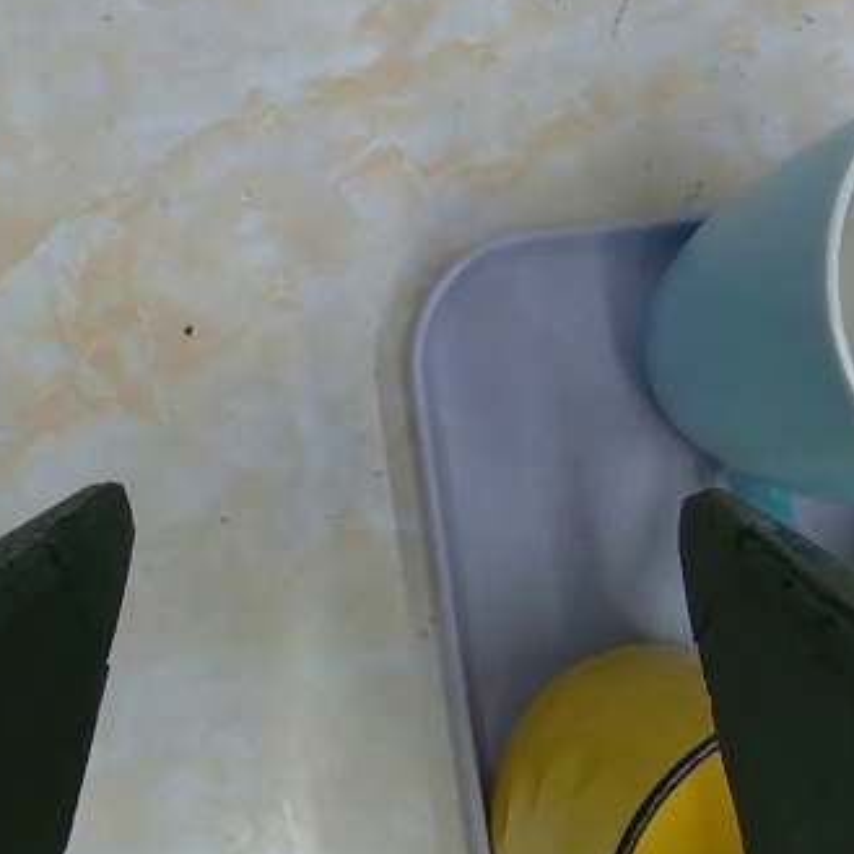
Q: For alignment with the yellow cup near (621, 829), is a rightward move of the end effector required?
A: yes
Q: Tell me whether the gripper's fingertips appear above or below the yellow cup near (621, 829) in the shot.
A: above
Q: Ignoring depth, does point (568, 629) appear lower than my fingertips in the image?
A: yes
